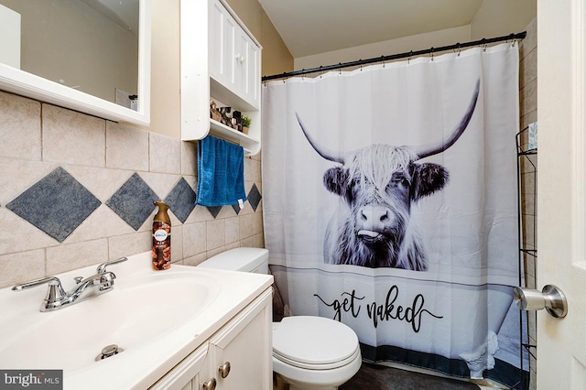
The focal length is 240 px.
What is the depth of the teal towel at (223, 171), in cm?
117.7
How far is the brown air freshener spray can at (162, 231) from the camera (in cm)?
88.7
